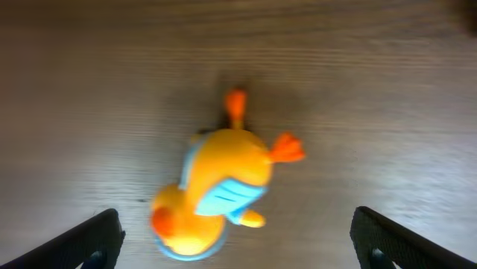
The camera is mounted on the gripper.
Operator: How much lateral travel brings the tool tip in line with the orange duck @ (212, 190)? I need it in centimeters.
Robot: 1.4 to the left
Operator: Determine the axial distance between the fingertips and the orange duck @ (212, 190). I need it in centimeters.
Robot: 4.2
